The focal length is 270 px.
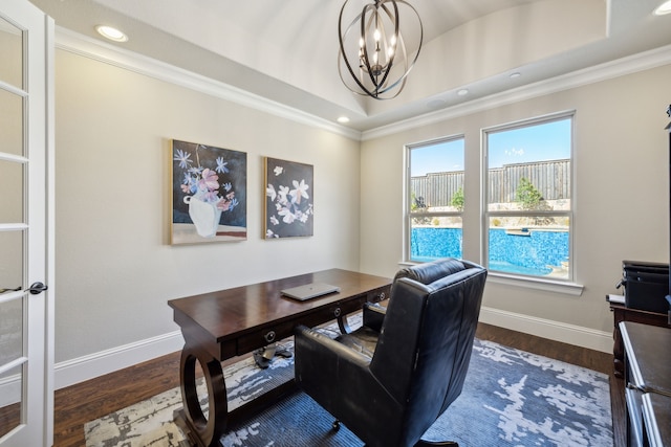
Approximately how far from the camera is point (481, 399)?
194 cm

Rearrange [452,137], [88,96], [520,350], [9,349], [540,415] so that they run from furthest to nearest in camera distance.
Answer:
[452,137]
[520,350]
[88,96]
[540,415]
[9,349]

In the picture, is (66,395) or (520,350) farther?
(520,350)

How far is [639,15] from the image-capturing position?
1942 millimetres

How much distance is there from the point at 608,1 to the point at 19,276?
400 centimetres

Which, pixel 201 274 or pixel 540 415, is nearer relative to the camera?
pixel 540 415

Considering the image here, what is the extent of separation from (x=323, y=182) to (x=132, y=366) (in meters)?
2.92

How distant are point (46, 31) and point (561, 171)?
13.9 ft

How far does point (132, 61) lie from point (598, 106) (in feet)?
14.1

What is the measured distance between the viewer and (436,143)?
3830 millimetres

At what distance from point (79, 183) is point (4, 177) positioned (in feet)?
2.59

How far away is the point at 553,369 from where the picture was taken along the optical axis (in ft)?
7.61

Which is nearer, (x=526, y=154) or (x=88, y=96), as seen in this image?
(x=88, y=96)

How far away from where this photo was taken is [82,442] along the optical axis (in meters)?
1.56

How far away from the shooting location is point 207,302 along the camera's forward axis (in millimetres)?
1682

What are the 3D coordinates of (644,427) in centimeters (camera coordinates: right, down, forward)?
(88, 58, 78)

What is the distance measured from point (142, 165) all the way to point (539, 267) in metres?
4.15

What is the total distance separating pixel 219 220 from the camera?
2.86 metres

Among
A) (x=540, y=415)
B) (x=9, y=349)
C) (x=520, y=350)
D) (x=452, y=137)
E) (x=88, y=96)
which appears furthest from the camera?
(x=452, y=137)

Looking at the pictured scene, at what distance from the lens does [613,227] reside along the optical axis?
2553 millimetres

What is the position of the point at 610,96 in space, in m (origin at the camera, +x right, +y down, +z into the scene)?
(2.59, -1.19, 2.57)

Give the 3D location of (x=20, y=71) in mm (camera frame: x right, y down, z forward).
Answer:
(-1663, -802, 1439)

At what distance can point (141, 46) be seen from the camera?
2232mm
